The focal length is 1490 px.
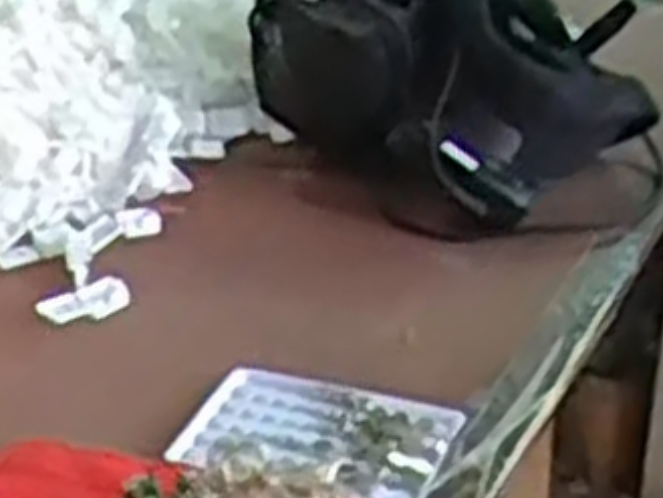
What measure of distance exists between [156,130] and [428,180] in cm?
20.3

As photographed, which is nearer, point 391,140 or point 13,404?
point 13,404

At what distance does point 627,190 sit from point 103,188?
378 mm

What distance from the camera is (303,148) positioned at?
110.9cm

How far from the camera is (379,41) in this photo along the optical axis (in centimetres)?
104.9

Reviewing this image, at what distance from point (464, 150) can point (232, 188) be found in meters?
0.169

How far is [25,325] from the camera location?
87.5 cm

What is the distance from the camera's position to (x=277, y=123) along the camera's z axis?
1.119 meters

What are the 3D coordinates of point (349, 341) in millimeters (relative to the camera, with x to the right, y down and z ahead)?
(11, 55, 875)

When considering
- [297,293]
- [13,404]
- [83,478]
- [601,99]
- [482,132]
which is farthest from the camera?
[601,99]

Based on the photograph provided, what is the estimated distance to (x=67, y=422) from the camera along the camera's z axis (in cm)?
80.9

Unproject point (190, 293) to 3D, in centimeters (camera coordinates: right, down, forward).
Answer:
(-8.5, 2.7, 89.9)

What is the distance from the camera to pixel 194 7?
1.210 metres

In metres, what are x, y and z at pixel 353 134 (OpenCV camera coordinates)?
(0.016, -0.083, 1.076)

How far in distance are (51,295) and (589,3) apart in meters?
0.859

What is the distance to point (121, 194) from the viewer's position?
1.003 metres

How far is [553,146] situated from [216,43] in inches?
10.94

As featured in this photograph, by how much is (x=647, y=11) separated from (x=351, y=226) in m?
0.799

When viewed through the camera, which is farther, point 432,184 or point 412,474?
point 432,184

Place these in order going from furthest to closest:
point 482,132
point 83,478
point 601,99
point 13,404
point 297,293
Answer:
point 601,99, point 482,132, point 297,293, point 13,404, point 83,478

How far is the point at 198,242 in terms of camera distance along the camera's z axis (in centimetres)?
95.1

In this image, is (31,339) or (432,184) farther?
(432,184)

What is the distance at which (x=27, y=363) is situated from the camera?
84.7 cm
